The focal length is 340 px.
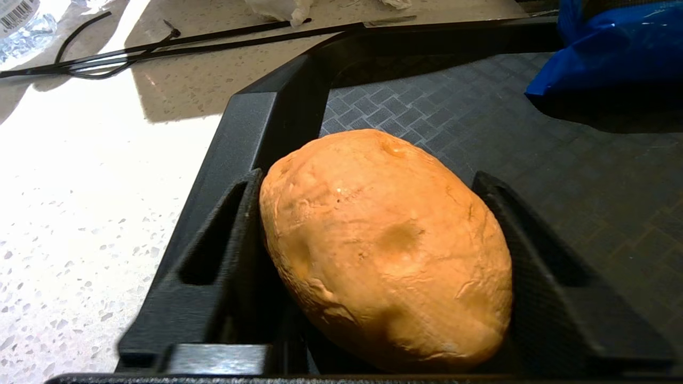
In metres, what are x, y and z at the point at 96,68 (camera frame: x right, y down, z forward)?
(-0.189, -0.096, 0.260)

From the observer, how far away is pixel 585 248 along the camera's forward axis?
132mm

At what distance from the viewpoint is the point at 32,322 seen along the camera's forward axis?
6.27 inches

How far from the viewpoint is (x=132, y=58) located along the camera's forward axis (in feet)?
0.845

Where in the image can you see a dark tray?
(560, 160)

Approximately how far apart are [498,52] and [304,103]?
113 mm

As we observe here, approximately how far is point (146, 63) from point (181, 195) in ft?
0.434

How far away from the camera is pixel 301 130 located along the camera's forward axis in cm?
16.9

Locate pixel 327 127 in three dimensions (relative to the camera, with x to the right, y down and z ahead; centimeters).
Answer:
(-0.9, -3.6, 18.6)

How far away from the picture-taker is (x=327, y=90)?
0.198 metres

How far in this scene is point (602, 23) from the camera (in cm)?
13.9

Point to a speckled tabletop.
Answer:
(79,186)

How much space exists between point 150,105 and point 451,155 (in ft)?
0.637

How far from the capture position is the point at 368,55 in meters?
0.205

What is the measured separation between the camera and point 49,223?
0.619ft
